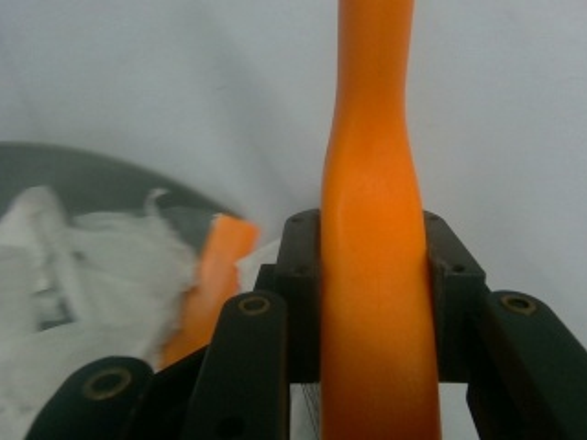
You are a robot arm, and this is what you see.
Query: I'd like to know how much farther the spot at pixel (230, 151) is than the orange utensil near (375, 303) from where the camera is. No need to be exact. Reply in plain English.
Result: Taking the orange utensil near (375, 303) as the reference, the spot at pixel (230, 151) is farther away by 100 mm.
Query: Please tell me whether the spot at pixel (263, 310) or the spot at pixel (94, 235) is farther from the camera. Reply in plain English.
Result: Between the spot at pixel (263, 310) and the spot at pixel (94, 235), the object deeper in the scene is the spot at pixel (94, 235).
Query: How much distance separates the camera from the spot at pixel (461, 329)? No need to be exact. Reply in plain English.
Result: The spot at pixel (461, 329) lies at roughly 75 mm from the camera.
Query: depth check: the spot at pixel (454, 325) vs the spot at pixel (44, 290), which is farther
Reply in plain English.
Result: Of the spot at pixel (454, 325) and the spot at pixel (44, 290), the one sitting further away is the spot at pixel (44, 290).
